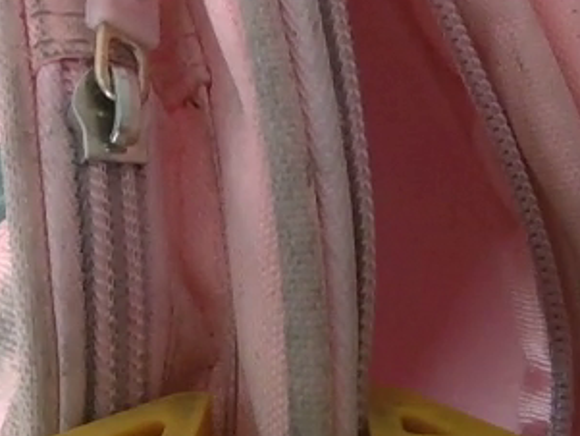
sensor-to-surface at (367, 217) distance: 83 millimeters
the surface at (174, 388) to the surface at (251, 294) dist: 19 millimeters
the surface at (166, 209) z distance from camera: 90 millimeters
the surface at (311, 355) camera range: 81 millimeters
